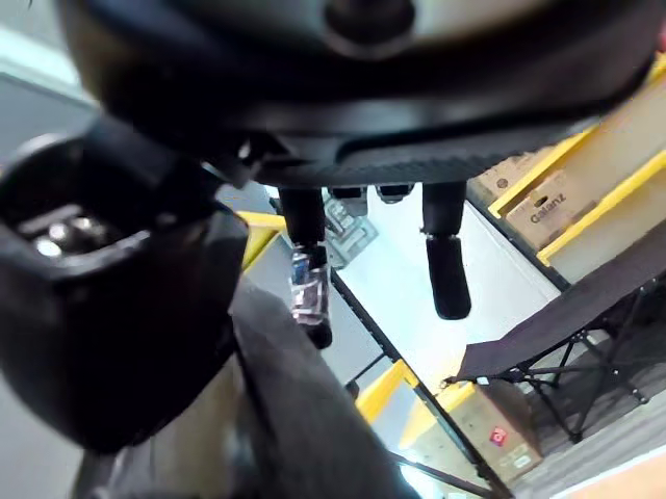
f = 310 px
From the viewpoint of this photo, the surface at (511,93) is 47 millimetres away.
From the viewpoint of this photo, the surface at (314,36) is 42 millimetres away.
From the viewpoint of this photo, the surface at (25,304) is 44 millimetres away.
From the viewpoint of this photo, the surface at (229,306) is 68 millimetres away.
